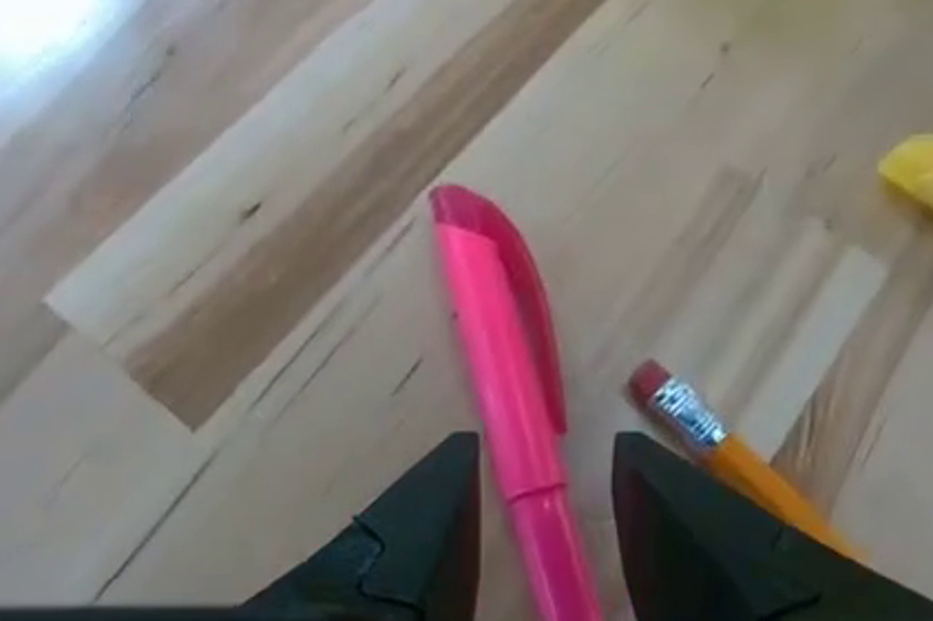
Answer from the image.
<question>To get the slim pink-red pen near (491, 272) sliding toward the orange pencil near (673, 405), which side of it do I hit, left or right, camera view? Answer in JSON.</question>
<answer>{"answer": "left"}</answer>
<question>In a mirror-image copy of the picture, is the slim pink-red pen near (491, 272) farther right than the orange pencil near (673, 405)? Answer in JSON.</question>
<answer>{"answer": "yes"}</answer>
